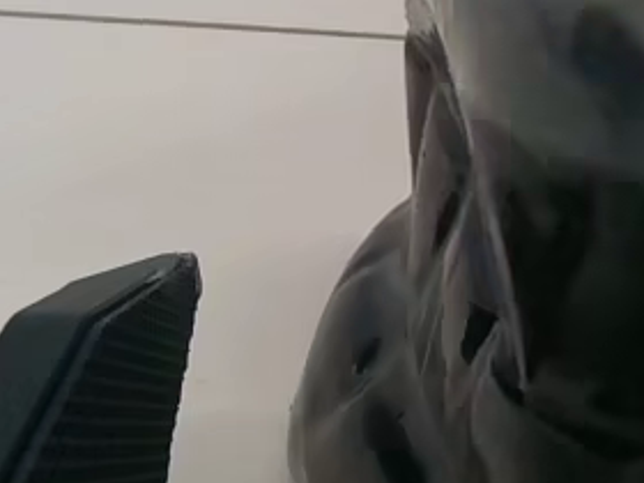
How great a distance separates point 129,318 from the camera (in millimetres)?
86

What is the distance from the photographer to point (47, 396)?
0.072 metres

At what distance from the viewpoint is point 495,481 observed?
82mm

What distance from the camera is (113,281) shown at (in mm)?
92

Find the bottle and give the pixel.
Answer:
(585, 330)

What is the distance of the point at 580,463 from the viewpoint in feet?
0.241

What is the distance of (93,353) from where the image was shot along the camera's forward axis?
0.256 ft

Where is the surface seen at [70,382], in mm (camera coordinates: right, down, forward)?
(-19, 11, 74)

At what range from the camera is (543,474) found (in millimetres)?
77

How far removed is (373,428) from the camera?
10.0cm
